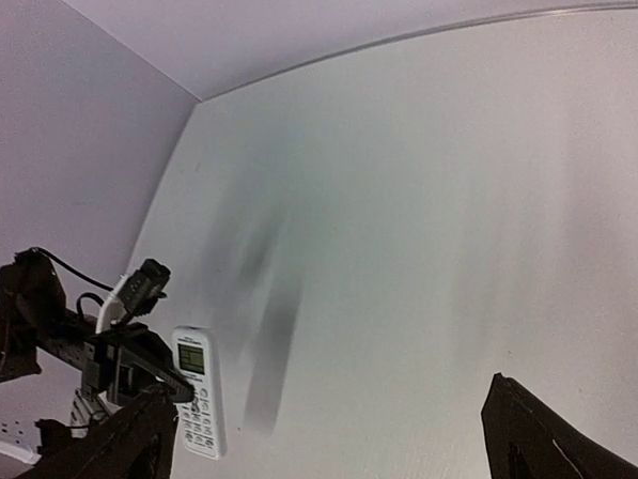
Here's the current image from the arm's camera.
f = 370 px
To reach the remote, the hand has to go left.
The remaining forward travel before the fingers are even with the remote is 5.3 inches.
